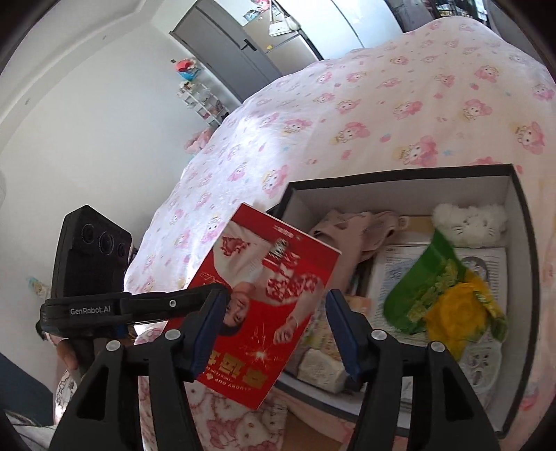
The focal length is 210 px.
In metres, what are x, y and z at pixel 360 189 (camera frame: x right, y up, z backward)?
(0.104, 0.057, -0.243)

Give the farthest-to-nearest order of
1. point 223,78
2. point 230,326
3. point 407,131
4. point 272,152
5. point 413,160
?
point 223,78 > point 272,152 > point 407,131 > point 413,160 > point 230,326

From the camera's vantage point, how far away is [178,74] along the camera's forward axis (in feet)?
6.556

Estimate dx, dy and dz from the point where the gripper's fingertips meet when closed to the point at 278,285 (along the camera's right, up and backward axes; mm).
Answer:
(1, 3, -14)

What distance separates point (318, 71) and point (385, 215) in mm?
942

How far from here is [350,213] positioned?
0.289 m

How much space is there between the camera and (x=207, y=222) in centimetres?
59.9

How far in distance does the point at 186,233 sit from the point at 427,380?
2.248ft

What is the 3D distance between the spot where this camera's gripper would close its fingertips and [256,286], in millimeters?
20

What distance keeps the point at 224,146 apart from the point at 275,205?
2.267 feet

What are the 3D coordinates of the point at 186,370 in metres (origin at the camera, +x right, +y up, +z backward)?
(-0.032, -0.049, -0.061)

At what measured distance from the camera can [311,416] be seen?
201 mm

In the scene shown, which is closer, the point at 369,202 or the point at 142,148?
the point at 369,202

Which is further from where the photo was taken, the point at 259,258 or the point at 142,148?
the point at 142,148

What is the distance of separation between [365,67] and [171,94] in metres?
2.467

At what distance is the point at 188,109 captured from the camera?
2228mm

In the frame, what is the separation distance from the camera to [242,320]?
13.6cm

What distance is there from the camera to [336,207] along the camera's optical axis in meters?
0.297

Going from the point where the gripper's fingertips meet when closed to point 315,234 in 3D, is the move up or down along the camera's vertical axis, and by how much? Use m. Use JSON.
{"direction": "up", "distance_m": 0.039}

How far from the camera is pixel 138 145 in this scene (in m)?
1.886

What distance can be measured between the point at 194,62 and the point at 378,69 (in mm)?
2742

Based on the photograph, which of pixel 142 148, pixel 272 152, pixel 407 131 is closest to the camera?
pixel 407 131

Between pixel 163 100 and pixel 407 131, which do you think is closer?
pixel 407 131

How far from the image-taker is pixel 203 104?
2.213m

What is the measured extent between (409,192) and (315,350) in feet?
0.668

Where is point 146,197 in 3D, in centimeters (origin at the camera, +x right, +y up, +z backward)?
(-144.5, 43.5, -205.7)

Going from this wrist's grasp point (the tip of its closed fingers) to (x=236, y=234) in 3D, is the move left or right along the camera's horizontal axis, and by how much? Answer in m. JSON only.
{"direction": "left", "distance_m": 0.030}
